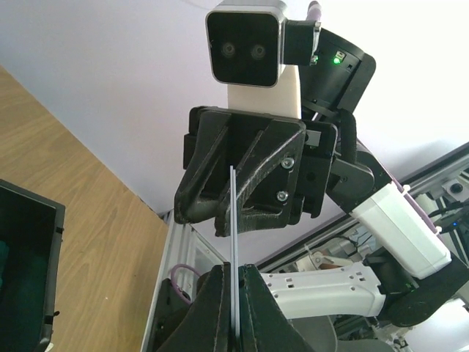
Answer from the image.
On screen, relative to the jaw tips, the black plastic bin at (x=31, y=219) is higher.
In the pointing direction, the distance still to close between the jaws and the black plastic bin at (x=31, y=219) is 0.180 m.
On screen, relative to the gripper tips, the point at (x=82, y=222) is higher.
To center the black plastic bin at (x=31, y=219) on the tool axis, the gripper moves 0.213 m to the left and 0.095 m down.
